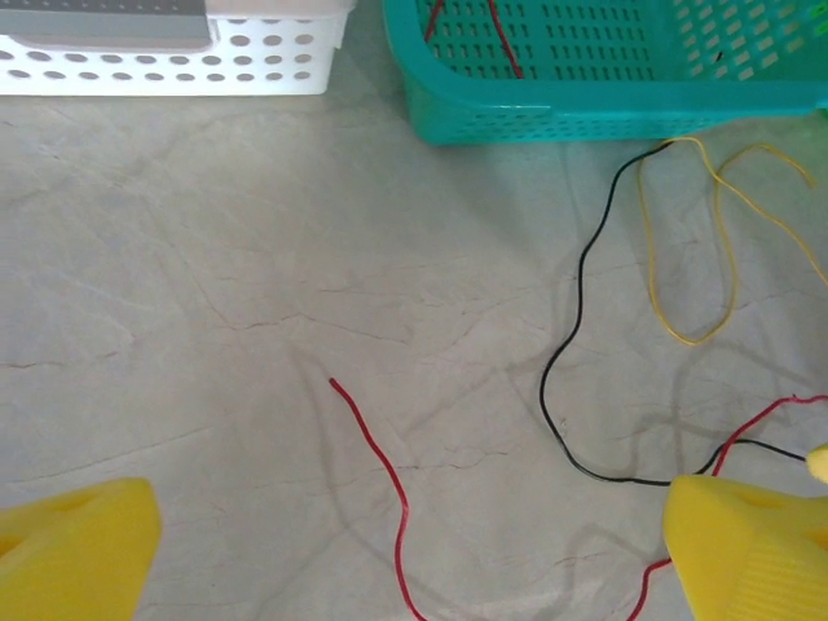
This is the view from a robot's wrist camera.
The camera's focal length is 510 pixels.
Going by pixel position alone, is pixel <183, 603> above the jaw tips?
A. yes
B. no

B.

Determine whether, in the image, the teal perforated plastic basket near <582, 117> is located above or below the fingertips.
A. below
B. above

B.

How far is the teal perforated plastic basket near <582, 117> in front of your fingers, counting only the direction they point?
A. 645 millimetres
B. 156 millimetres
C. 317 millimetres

B.

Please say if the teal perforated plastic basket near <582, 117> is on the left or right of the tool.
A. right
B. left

A.

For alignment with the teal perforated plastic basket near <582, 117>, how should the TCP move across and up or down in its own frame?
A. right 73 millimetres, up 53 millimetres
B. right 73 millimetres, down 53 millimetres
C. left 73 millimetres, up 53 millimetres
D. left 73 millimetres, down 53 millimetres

A.

